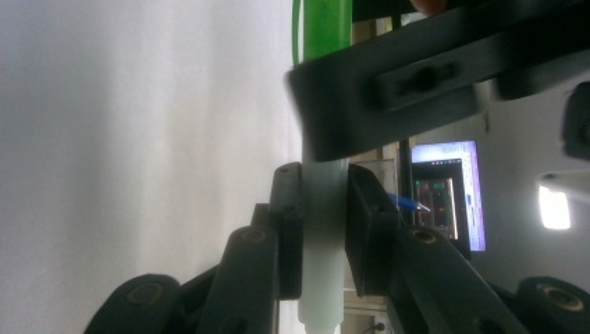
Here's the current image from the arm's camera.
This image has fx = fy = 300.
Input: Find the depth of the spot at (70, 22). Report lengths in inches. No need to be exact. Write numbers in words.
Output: four inches
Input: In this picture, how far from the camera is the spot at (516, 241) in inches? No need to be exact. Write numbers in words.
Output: one hundred thirty-eight inches
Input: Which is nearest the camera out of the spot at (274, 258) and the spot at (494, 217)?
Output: the spot at (274, 258)
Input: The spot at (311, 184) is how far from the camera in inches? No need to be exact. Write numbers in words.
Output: three inches
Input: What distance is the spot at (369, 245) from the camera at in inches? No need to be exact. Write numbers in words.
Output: three inches
